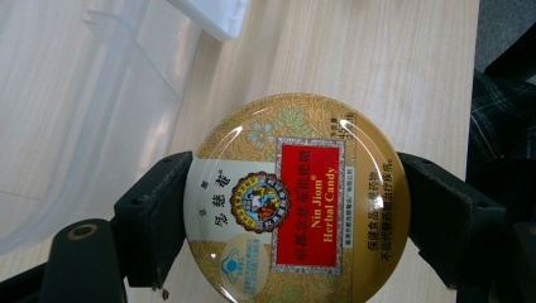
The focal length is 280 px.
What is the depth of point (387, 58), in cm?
21.9
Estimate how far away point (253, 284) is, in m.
0.080
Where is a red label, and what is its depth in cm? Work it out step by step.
Position in the image: (310, 163)
Endpoints: (307, 265), (309, 146)
Apparent size = √((309 − 307)² + (265 − 146)²) = 119 px
True size ≈ 3.5 cm
Distance from the camera = focal length × true size / apparent size = 280 × 3.5 / 119 = 8.2 cm
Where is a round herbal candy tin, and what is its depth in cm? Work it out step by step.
Position in the image: (296, 195)
Endpoints: (185, 197), (408, 197)
Apparent size = 408 − 185 = 223 px
True size ≈ 6.8 cm
Distance from the camera = focal length × true size / apparent size = 280 × 6.8 / 223 = 8.5 cm
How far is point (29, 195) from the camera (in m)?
0.192
